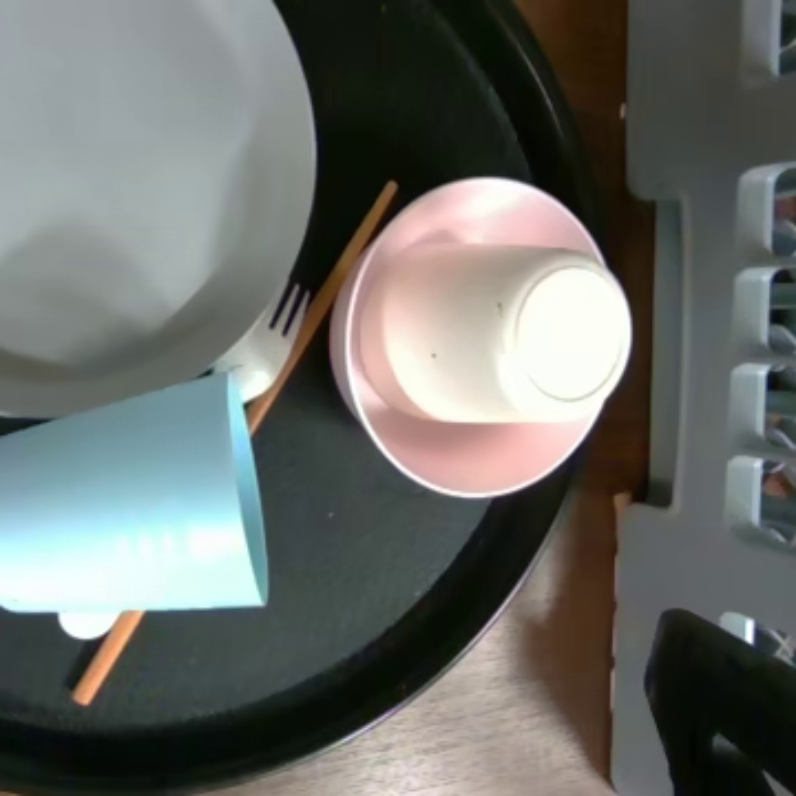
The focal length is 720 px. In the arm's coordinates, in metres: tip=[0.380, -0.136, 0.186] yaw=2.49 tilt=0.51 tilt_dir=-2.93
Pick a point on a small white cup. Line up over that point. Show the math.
Small white cup: at (494, 321)
Going straight down, the gripper lands at: (169, 496)
Error right in the image ≈ 0.107 m
Error up in the image ≈ 0.050 m
Image right, in the arm's axes = (cos(yaw), sin(yaw)) = (cos(2.49), sin(2.49)) = (-0.795, 0.606)
Image up, in the arm's axes = (-sin(yaw), cos(yaw)) = (-0.606, -0.795)
Move = error right × image right + error up × image up = 0.107 × (-0.795, 0.606) + 0.050 × (-0.606, -0.795) = (-0.115, 0.025) m
Target = tip + move = (0.380, -0.136) + (-0.115, 0.025) = (0.265, -0.111) m
Length of the move = √((-0.115)² + 0.025²) = 0.118 m
Already lined up (within 0.02 m)? 0.118 ≥ 0.02, so no
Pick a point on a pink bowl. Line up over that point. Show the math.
Pink bowl: at (469, 461)
Going straight down, the gripper lands at: (169, 496)
Error right in the image ≈ 0.126 m
Error up in the image ≈ -0.003 m
Image right, in the arm's axes = (cos(yaw), sin(yaw)) = (cos(2.49), sin(2.49)) = (-0.795, 0.606)
Image up, in the arm's axes = (-sin(yaw), cos(yaw)) = (-0.606, -0.795)
Move = error right × image right + error up × image up = 0.126 × (-0.795, 0.606) + (-0.003) × (-0.606, -0.795) = (-0.098, 0.079) m
Target = tip + move = (0.380, -0.136) + (-0.098, 0.079) = (0.282, -0.057) m
Length of the move = √((-0.098)² + 0.079²) = 0.126 m
Already lined up (within 0.02 m)? 0.126 ≥ 0.02, so no
